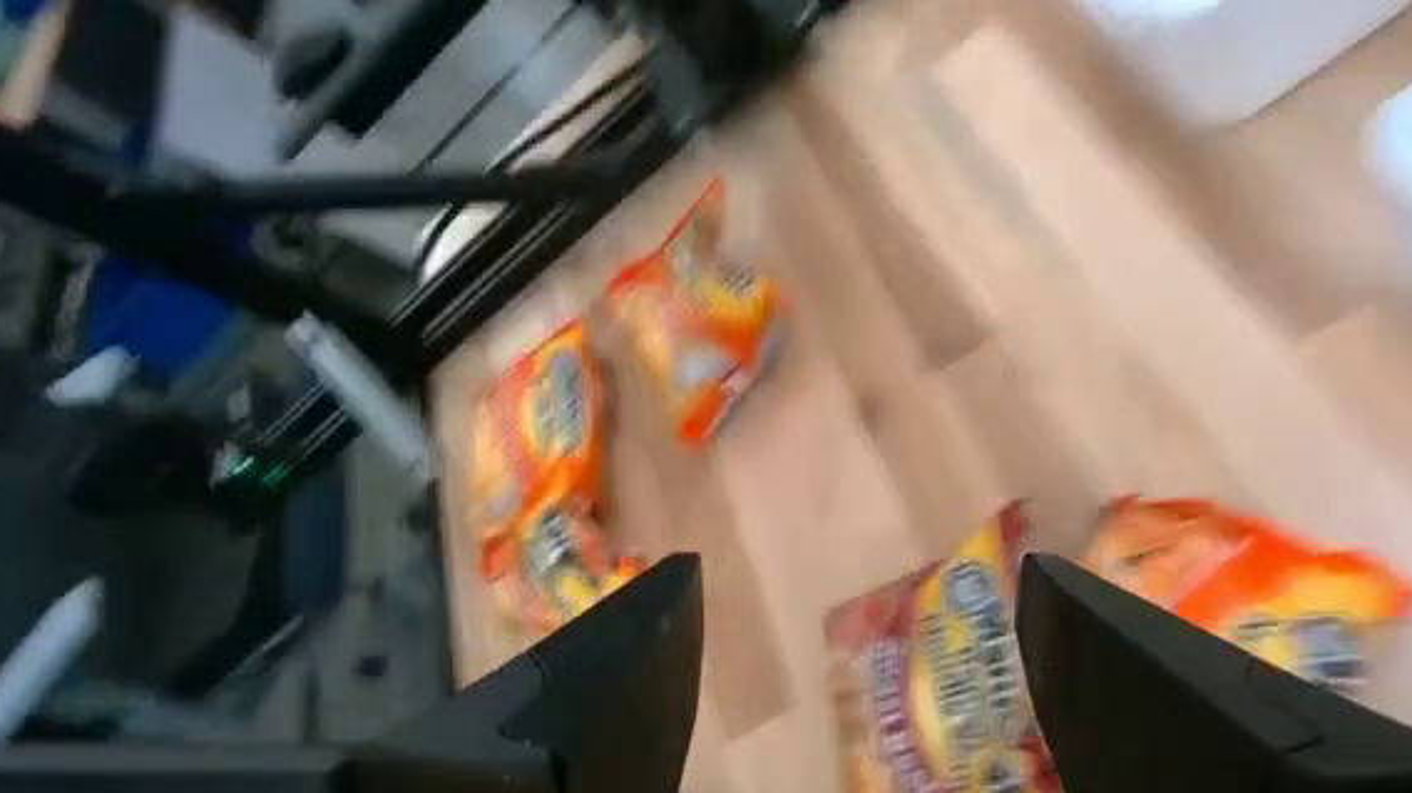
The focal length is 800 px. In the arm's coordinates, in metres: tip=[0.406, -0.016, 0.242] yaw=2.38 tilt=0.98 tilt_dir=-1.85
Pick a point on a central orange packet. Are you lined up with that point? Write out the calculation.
Central orange packet: at (1241, 597)
Going straight down, the gripper lands at: (1202, 762)
Offset right in the picture ≈ 0.029 m
Offset up in the picture ≈ 0.045 m
Picture right, in the arm's axes = (cos(yaw), sin(yaw)) = (cos(2.38), sin(2.38)) = (-0.724, 0.690)
Picture up, in the arm's axes = (-sin(yaw), cos(yaw)) = (-0.690, -0.724)
Move = offset right × picture right + offset up × picture up = 0.029 × (-0.724, 0.690) + 0.045 × (-0.690, -0.724) = (-0.052, -0.013) m
New position = tip + move = (0.406, -0.016) + (-0.052, -0.013) = (0.354, -0.029) m
Distance to move = √((-0.052)² + (-0.013)²) = 0.054 m
Lined up (within 0.02 m)? 0.054 ≥ 0.02, so no
